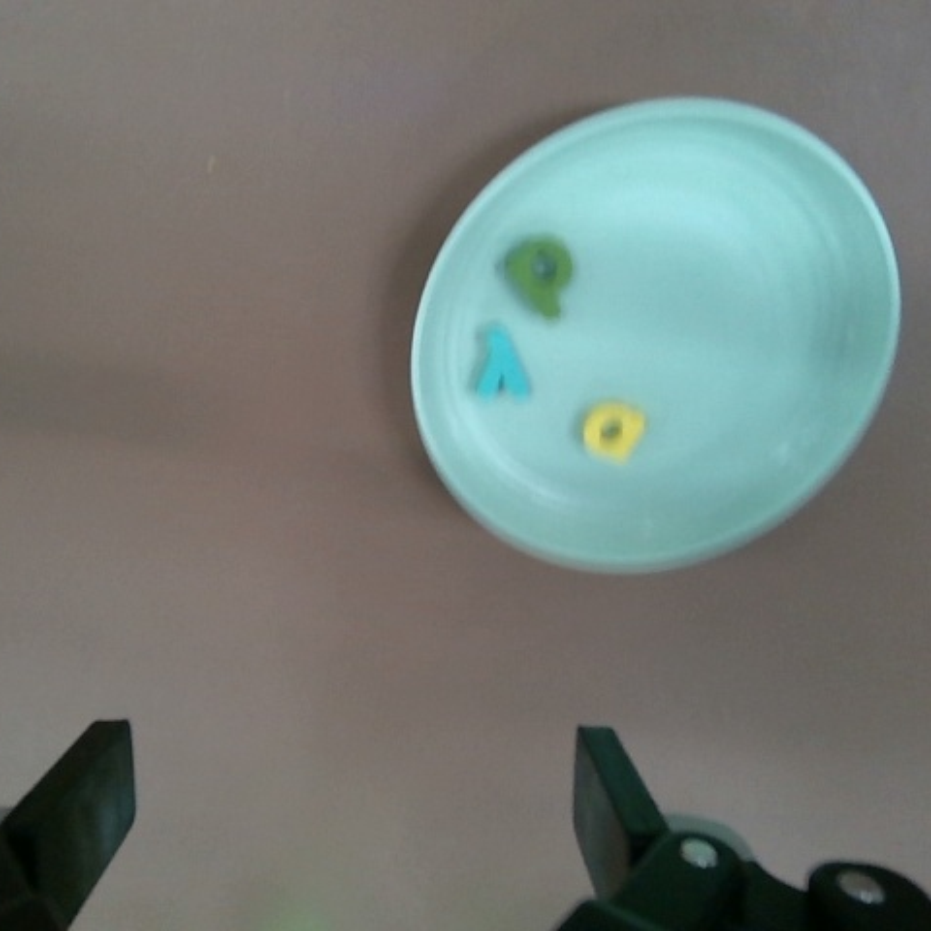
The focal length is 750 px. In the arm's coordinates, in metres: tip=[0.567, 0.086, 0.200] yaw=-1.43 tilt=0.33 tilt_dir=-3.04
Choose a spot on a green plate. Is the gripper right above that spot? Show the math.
Green plate: pixel (679, 266)
Going straight down, the gripper lands at: (387, 407)
Offset right in the picture ≈ 0.123 m
Offset up in the picture ≈ 0.064 m
Picture right, in the arm's axes = (cos(yaw), sin(yaw)) = (cos(-1.43), sin(-1.43)) = (0.140, -0.990)
Picture up, in the arm's axes = (-sin(yaw), cos(yaw)) = (0.990, 0.140)
Move = offset right * picture right + offset up * picture up = 0.123 * (0.140, -0.990) + 0.064 * (0.990, 0.140) = (0.081, -0.113) m
Target = tip + move = (0.567, 0.086) + (0.081, -0.113) = (0.648, -0.027) m
Distance to move = sqrt(0.081^2 + (-0.113)^2) = 0.139 m
Lined up (within 0.02 m)? 0.139 >= 0.02, so no
